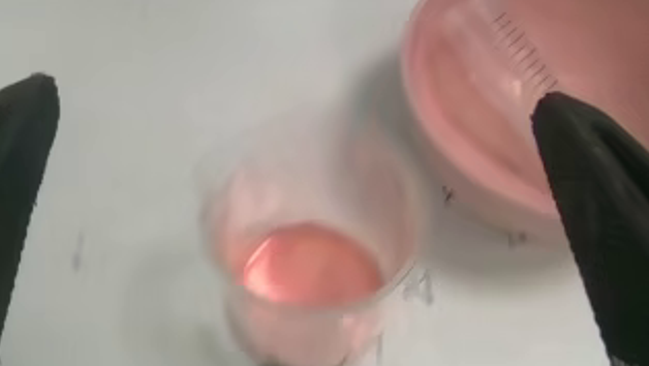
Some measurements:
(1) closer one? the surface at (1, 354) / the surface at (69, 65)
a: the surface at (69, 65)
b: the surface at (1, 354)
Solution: b
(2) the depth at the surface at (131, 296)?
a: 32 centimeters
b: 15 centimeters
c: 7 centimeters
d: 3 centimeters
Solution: a
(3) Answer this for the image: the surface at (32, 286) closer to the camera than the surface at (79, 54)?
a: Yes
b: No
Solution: a
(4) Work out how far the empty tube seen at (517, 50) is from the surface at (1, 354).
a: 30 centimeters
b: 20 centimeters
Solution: a
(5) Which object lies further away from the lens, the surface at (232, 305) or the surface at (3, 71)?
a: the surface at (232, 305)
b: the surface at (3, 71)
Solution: b
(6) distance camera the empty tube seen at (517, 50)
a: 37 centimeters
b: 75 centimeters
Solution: a
